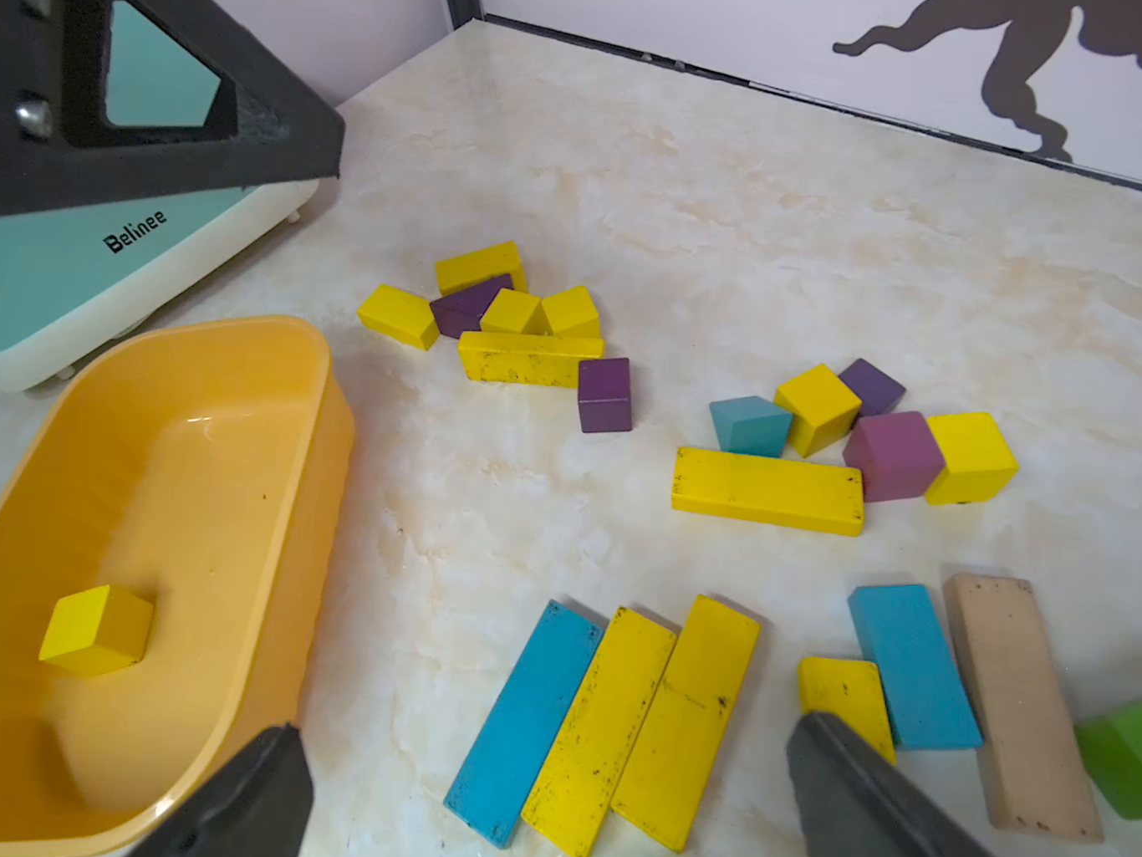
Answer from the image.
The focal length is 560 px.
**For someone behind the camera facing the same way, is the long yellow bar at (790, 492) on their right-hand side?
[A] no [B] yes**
B

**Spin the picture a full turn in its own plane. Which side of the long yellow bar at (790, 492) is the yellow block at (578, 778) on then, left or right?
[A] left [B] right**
A

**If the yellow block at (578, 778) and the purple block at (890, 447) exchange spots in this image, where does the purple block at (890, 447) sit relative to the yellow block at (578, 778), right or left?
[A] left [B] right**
A

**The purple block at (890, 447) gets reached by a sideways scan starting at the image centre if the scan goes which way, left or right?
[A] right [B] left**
A

